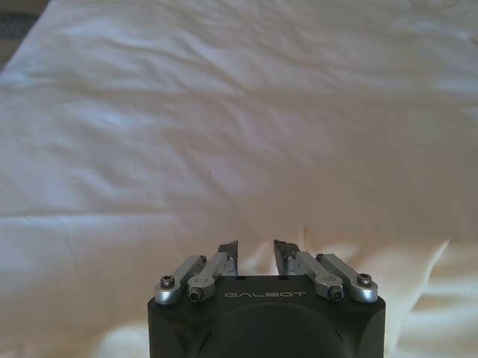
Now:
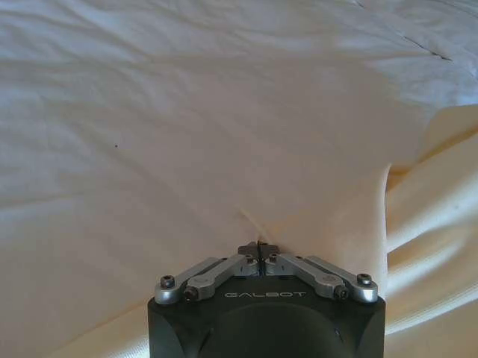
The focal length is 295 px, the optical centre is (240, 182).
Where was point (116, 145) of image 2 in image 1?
[210, 171]
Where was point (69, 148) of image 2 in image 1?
[175, 170]
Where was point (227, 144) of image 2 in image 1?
[304, 182]
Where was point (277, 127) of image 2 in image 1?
[355, 171]
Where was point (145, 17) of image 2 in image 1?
[247, 53]
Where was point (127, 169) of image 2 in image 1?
[217, 195]
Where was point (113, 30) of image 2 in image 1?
[220, 65]
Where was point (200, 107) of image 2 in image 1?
[285, 144]
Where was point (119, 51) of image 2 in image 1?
[223, 86]
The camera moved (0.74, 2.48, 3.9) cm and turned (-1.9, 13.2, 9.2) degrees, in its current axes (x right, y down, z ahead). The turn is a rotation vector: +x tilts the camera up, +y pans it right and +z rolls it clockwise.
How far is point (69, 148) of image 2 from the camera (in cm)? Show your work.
In image 1: (175, 170)
Lens distortion: small
With the camera's turn undone = (175, 170) rotated by (1.9, -13.2, -9.2) degrees = (97, 176)
Parallax in x = 97 - 69 = 28 px
Pixels from centre = 97 - 240 = -143 px
Depth = (focal length * move right - pixels from centre * move ahead) / parallax = (295 * 0.74 - (-143) * 3.9) / 28 = (218.3 - (-557.7)) / 28 = 776 / 28 = 27.7 cm
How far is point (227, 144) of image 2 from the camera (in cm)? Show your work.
In image 1: (304, 182)
Lens distortion: small
With the camera's turn undone = (304, 182) rotated by (1.9, -13.2, -9.2) degrees = (234, 168)
Parallax in y = 168 - 144 = 24 px
Pixels from centre = 168 - 182 = -14 px
Depth = (focal length * move down - pixels from centre * move ahead) / parallax = (295 * 2.48 - (-14) * 3.9) / 24 = (731.6 - (-54.6)) / 24 = 786.2 / 24 = 32.8 cm
